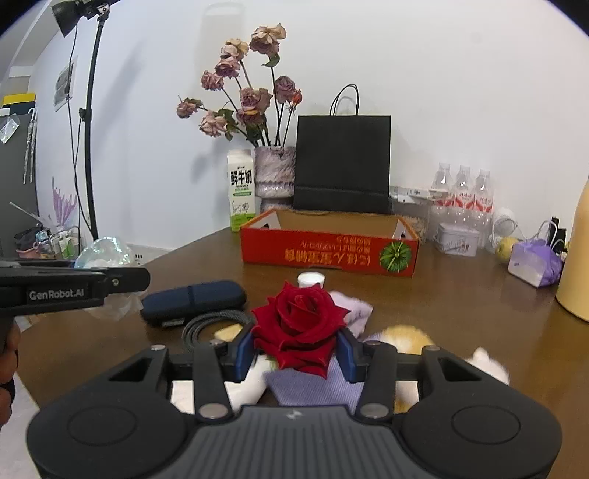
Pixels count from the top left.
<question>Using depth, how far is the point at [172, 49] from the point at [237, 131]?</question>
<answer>About 65.4 centimeters</answer>
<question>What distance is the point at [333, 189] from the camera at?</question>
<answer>About 68.5 centimeters</answer>
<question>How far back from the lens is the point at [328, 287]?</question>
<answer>About 42.7 centimeters</answer>
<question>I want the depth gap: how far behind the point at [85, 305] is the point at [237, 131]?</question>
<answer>About 56.6 centimeters</answer>
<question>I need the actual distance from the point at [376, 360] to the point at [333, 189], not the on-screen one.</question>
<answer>About 64.9 centimeters</answer>
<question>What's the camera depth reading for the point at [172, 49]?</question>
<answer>About 78.8 centimeters</answer>
